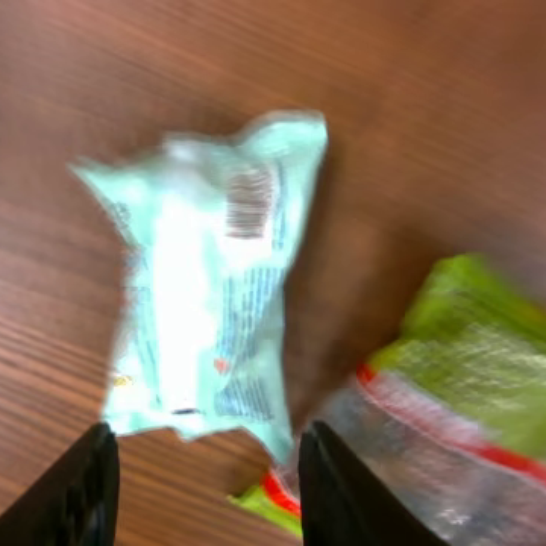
Operator: After rotating the image 180 degrees, does the packet seen at x=511, y=429 appear to the left of the barcode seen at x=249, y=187?
Robot: Yes
Operator: Counting pixel columns from the left edge, does the packet seen at x=511, y=429 sit in a higher-numbered column than the barcode?
Robot: Yes
